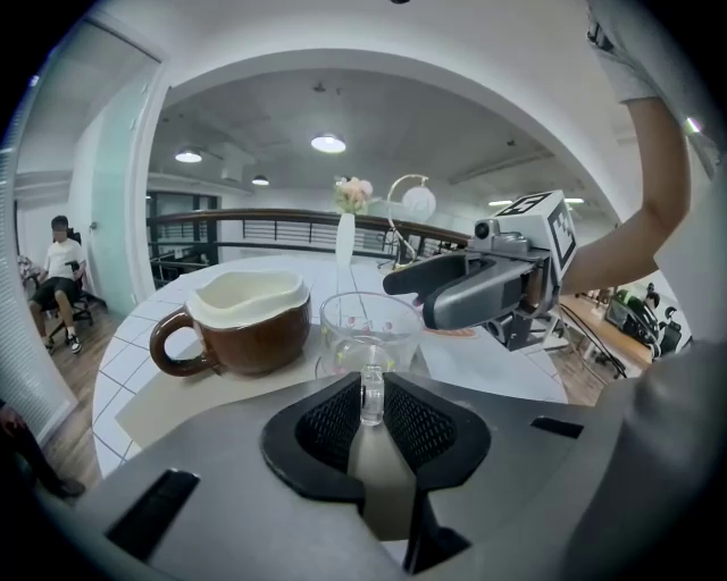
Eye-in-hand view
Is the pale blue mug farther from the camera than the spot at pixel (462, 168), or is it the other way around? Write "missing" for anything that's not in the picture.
missing
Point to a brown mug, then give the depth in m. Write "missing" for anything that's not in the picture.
(244, 328), 0.09 m
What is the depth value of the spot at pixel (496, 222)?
0.14 m.
